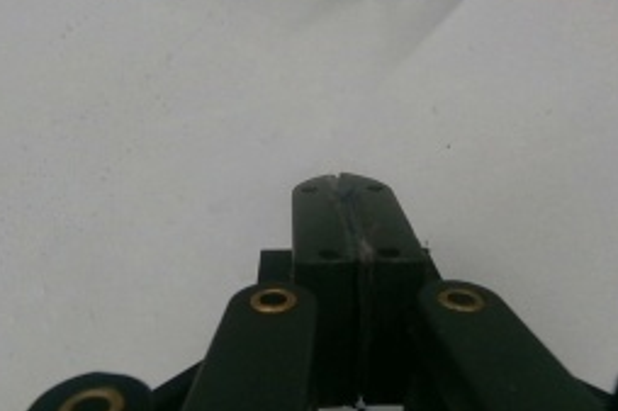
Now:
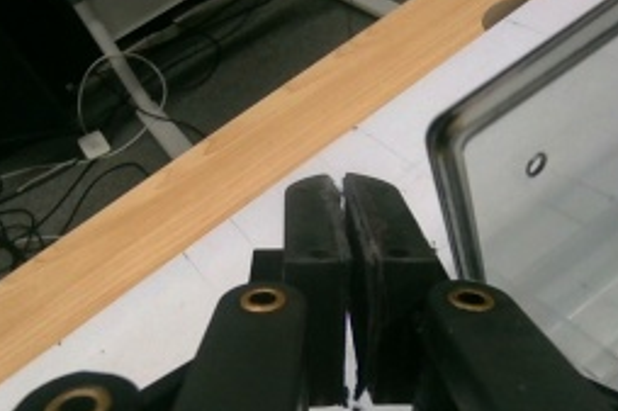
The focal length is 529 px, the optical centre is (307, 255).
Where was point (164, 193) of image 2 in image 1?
out of view
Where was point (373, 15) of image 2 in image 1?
out of view
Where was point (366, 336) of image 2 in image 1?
on the gripper
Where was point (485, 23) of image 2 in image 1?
out of view
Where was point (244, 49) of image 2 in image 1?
out of view
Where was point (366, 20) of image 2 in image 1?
out of view
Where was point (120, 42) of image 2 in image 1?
out of view
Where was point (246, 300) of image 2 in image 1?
on the gripper
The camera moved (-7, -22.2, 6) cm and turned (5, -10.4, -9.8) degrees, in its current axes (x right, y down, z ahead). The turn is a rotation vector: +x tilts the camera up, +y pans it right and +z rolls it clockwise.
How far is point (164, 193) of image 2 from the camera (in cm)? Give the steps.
In image 1: out of view, so can't triangulate
Estimated depth ≈ 35.0 cm
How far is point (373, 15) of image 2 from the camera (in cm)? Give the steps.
In image 1: out of view, so can't triangulate
Estimated depth ≈ 157.6 cm
